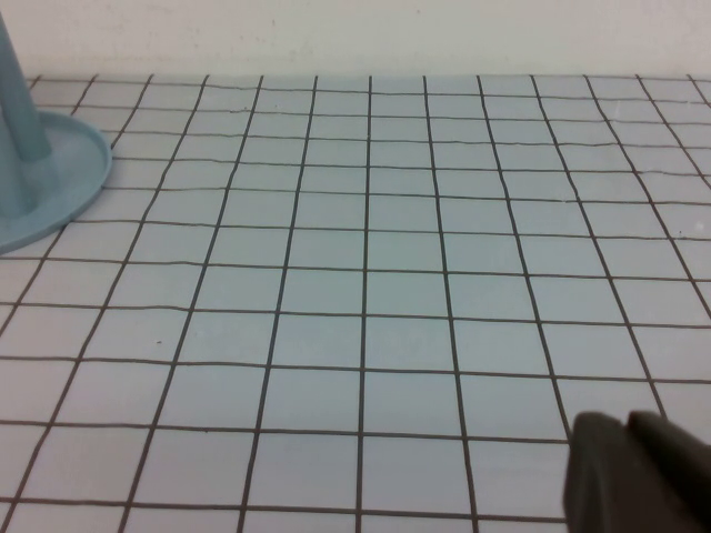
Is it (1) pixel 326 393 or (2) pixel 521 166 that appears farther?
(2) pixel 521 166

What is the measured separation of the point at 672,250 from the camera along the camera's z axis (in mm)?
415

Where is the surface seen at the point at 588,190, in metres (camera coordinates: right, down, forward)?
(0.164, -0.058, 0.461)

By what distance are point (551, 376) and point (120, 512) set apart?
0.210 meters

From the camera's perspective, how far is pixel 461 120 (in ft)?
1.723

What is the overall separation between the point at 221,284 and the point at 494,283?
157mm

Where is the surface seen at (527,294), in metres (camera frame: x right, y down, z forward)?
(0.103, 0.012, 0.383)

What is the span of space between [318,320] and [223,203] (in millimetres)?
121

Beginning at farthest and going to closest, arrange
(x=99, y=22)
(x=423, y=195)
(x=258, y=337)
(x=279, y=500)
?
(x=99, y=22), (x=423, y=195), (x=258, y=337), (x=279, y=500)

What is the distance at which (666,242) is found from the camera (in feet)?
1.378

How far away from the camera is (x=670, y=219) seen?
0.438 meters

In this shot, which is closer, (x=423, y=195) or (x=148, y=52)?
(x=423, y=195)

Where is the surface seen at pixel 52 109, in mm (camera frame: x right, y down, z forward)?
(-223, -126, 515)

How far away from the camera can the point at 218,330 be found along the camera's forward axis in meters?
0.353

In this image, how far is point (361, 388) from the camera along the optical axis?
0.329 meters

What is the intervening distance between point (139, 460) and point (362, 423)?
10.0cm

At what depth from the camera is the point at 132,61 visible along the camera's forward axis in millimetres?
553

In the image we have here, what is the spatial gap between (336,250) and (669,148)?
0.275m

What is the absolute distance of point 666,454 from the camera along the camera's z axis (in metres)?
0.096

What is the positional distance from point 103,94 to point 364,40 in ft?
0.701

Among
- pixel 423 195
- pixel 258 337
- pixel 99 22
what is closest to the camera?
pixel 258 337

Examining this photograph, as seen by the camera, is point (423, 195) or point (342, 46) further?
point (342, 46)

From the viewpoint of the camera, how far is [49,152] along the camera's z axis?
1.519 ft
